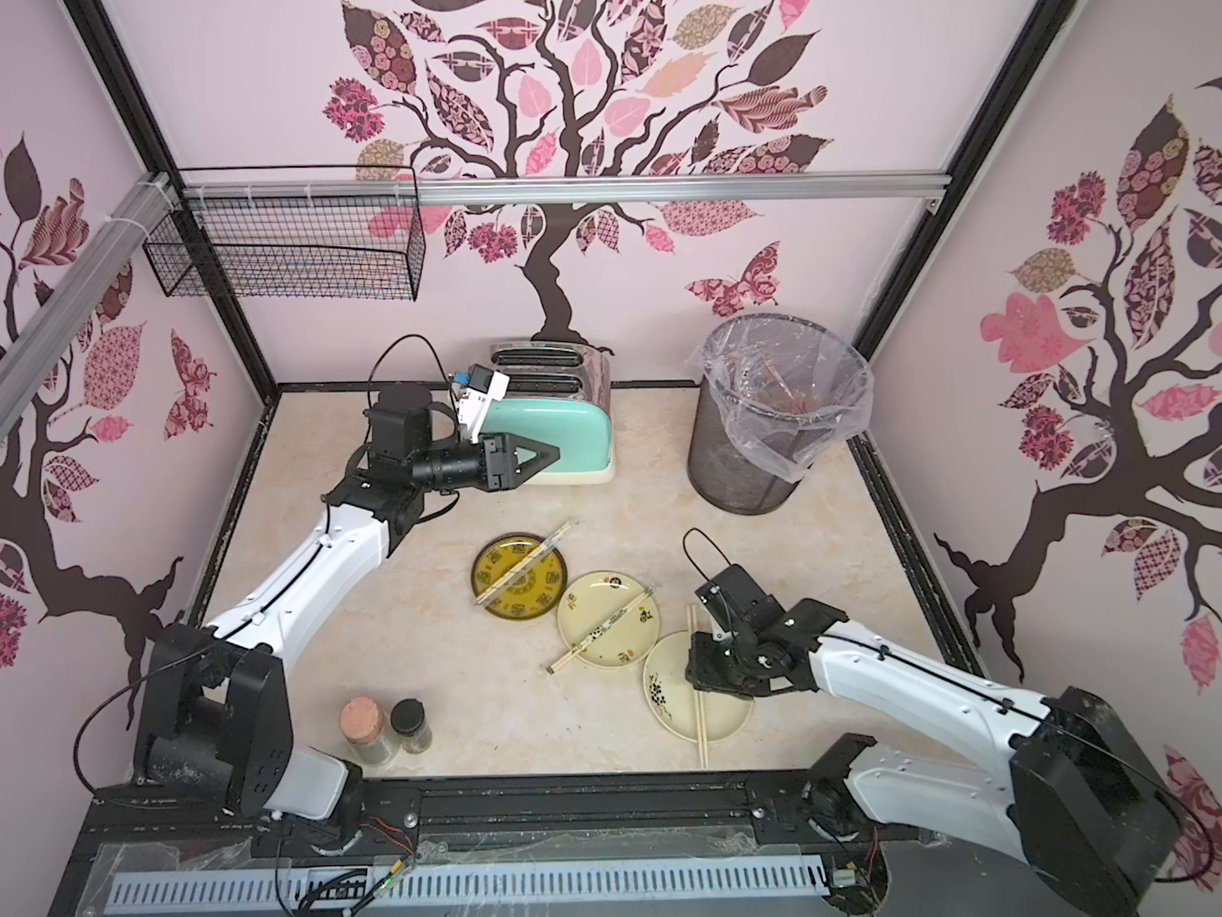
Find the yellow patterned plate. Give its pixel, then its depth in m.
(536, 593), 0.950 m
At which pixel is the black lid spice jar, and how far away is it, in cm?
(408, 720), 73.3 cm
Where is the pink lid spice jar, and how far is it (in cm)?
(361, 717), 72.9 cm
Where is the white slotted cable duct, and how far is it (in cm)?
(794, 874), 72.0 cm
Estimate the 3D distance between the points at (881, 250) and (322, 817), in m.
1.202
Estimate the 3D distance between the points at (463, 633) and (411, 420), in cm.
41.9
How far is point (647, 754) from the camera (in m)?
0.809
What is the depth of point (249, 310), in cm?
111.7
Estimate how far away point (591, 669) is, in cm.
86.9
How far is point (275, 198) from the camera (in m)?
0.922
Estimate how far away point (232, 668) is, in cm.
42.4
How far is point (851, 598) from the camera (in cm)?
94.6
